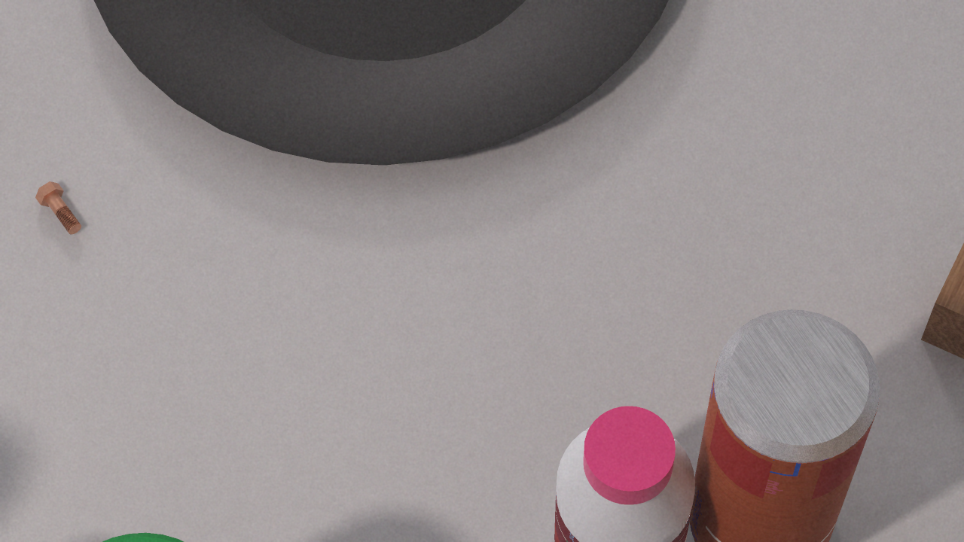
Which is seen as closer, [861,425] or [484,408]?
[861,425]

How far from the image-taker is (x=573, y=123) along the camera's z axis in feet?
3.021

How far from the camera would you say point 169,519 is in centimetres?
85.0

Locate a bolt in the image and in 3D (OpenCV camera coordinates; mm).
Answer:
[58,205], at (-168, -26, 900)

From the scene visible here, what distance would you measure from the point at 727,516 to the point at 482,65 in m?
0.235

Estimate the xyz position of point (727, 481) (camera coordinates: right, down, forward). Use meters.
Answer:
(0.082, 0.070, 0.758)

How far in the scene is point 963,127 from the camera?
917 mm

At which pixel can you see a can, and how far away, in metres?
[783, 430], 0.718 metres

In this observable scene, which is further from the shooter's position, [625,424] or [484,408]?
[484,408]

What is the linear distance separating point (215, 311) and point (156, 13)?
133 mm

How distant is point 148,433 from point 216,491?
0.118 ft

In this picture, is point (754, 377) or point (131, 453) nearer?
point (754, 377)

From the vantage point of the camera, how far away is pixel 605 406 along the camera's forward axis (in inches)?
34.13

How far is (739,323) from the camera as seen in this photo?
2.890ft

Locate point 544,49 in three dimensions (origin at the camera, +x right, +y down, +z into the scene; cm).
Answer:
(2.6, -9.0, 92.3)

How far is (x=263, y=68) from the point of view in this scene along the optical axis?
92.3cm

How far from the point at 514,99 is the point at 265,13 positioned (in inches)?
4.46

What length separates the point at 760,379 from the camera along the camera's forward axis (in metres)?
0.725

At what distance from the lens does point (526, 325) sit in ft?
2.894
